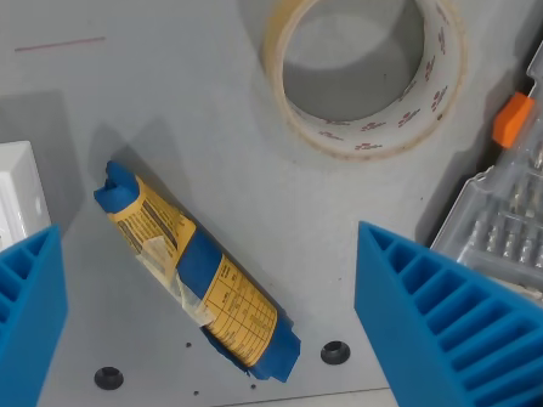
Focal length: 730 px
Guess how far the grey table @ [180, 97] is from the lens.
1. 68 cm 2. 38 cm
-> 2
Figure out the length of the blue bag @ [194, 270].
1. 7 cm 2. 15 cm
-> 2
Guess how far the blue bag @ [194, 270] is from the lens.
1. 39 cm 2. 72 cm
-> 1
